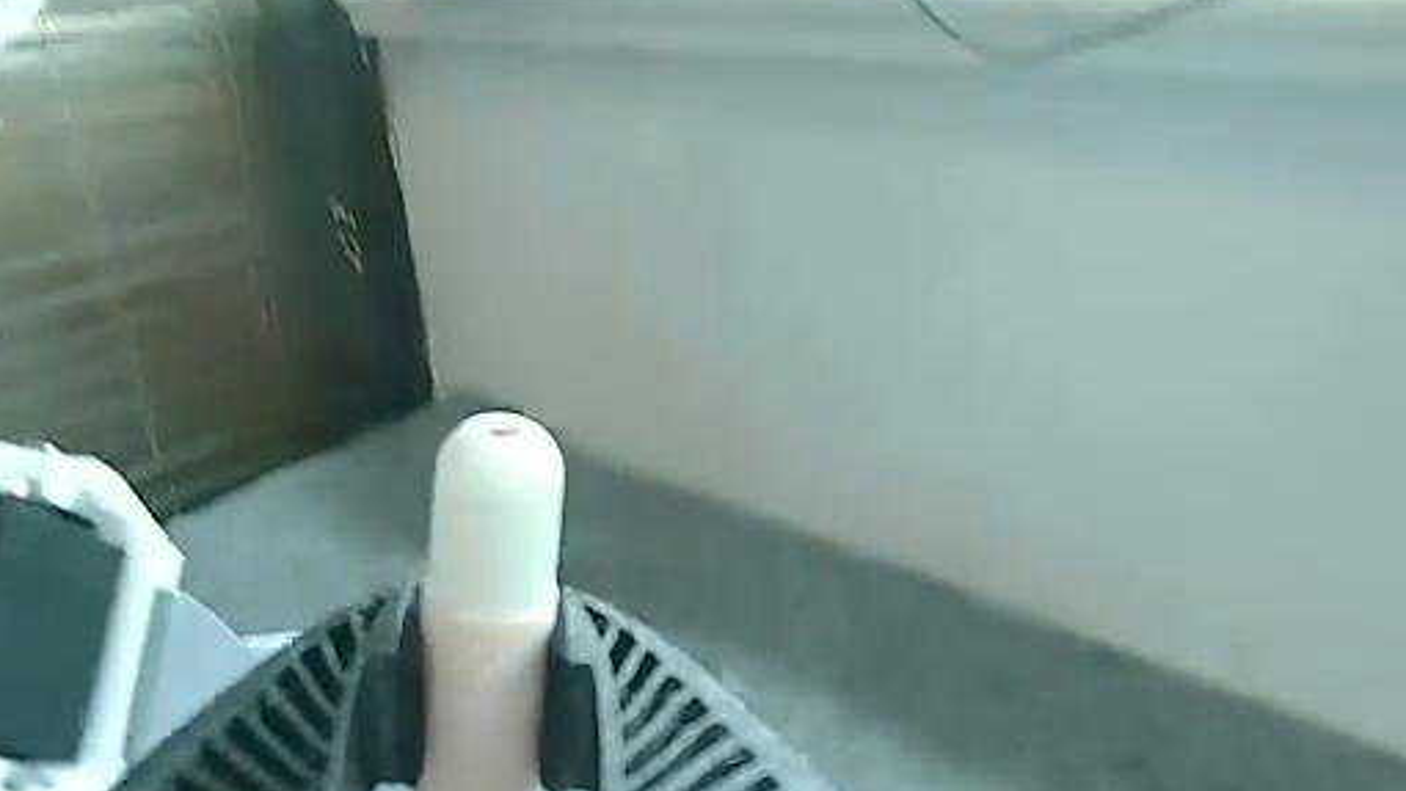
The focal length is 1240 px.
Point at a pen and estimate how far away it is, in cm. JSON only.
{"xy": [486, 552], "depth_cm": 11.5}
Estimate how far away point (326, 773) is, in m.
0.099
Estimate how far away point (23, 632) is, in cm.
17.1
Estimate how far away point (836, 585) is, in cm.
61.1
